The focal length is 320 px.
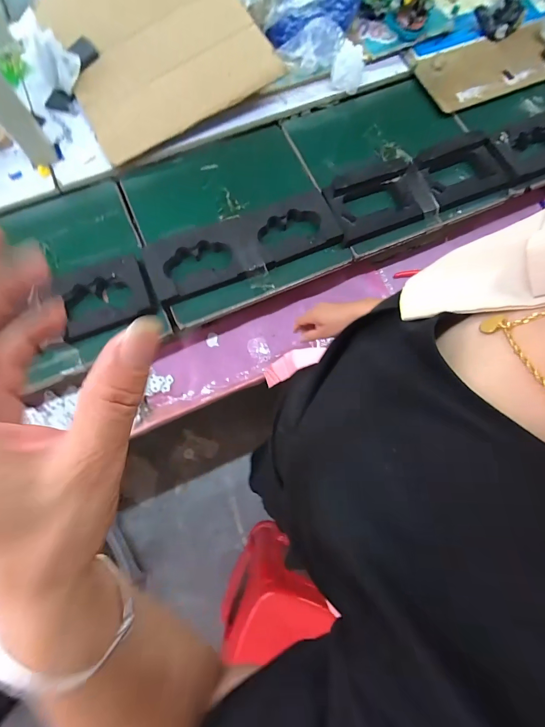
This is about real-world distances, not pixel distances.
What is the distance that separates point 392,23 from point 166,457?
1415mm

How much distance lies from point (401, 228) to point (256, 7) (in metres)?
0.583

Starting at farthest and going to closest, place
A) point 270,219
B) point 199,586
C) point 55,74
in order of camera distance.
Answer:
point 199,586
point 55,74
point 270,219

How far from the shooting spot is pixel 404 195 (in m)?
0.692

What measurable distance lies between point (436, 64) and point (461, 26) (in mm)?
112

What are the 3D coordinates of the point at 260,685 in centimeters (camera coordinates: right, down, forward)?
(-0.6, 17.5, 17.6)

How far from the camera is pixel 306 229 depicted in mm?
683

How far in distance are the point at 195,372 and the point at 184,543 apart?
2.637 ft

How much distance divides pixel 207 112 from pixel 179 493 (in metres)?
1.225

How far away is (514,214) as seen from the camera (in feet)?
2.631

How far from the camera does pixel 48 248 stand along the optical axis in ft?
2.195

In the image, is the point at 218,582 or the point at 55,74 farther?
the point at 218,582

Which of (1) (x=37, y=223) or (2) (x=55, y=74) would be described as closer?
(1) (x=37, y=223)

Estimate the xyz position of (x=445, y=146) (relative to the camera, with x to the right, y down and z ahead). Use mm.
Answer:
(364, -455, 681)

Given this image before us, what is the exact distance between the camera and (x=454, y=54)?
76.9cm

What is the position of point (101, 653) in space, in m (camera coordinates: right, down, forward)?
(-0.075, 0.127, 0.142)

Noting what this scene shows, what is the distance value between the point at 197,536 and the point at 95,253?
101.7 cm

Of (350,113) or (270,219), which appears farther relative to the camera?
(350,113)

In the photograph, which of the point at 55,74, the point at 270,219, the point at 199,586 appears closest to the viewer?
the point at 270,219

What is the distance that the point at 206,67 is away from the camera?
72.1cm

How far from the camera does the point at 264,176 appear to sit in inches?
30.18

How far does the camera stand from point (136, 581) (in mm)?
1072

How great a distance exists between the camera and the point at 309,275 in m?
0.674
